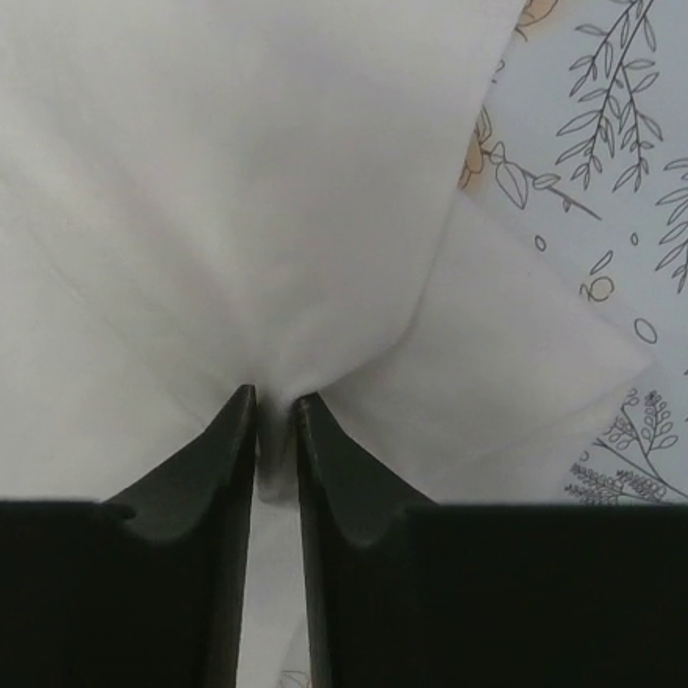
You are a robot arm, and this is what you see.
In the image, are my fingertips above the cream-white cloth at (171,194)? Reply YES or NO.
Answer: NO
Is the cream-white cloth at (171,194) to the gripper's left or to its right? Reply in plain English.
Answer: left
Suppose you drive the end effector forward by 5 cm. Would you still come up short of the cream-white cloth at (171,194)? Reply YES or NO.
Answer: NO
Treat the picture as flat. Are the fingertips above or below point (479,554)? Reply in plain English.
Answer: In the picture, the fingertips are above point (479,554).
